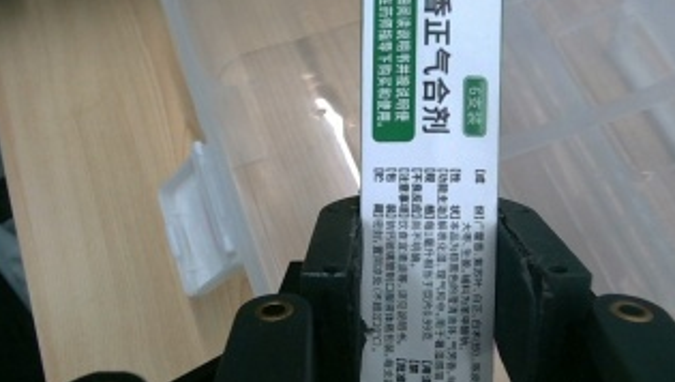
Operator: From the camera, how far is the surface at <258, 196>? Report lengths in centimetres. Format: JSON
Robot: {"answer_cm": 33.6}
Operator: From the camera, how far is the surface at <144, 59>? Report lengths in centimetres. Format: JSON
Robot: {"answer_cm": 37.9}
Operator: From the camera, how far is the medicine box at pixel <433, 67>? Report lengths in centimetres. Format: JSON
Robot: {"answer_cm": 9.2}
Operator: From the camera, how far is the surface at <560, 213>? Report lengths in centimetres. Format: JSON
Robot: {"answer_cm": 32.7}
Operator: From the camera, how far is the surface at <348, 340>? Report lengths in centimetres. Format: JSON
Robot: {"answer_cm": 7.6}
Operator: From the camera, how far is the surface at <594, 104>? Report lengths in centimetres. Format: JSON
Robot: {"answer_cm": 35.9}
